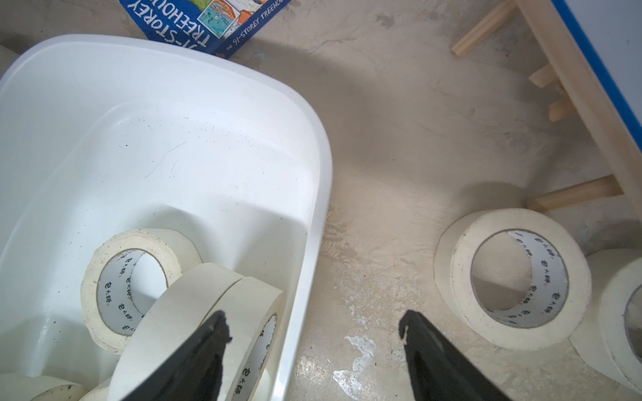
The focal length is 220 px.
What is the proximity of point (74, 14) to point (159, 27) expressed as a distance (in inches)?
7.26

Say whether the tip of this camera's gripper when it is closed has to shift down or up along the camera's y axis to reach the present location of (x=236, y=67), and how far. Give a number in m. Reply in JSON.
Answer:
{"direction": "up", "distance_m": 0.152}

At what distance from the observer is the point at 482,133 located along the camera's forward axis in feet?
0.822

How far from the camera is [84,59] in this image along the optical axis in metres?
0.228

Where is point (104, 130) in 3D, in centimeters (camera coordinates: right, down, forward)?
(-26.8, -8.0, 28.3)

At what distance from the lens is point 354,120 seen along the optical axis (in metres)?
0.267

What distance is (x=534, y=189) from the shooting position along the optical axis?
240 millimetres

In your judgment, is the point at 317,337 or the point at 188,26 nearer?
the point at 317,337

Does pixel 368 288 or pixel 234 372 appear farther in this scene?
pixel 368 288

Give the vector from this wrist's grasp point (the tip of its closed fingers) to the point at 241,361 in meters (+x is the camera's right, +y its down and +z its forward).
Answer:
(-0.049, 0.046, 0.048)

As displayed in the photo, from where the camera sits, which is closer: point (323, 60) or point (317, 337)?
point (317, 337)

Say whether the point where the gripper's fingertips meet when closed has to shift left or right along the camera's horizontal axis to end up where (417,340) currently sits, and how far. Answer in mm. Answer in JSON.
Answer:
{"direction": "right", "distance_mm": 38}

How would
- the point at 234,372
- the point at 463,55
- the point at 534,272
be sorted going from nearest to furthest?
the point at 234,372, the point at 534,272, the point at 463,55

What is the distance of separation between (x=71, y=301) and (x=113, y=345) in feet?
0.356

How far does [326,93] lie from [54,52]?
27.2cm

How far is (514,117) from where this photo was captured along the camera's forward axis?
24.9cm

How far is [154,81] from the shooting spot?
0.850 feet

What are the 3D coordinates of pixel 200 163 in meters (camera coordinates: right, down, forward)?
(-0.143, -0.040, 0.276)

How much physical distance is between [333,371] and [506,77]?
1.180ft

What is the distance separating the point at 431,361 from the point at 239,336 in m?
0.122

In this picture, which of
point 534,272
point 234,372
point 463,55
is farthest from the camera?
point 463,55

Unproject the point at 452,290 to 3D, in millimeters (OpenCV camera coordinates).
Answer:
(123, 79, 206)

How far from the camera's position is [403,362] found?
0.771 ft

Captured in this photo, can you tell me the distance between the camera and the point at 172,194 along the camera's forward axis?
276 mm

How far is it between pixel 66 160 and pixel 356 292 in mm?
365

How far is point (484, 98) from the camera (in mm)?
254

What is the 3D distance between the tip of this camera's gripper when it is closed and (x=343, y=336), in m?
0.175
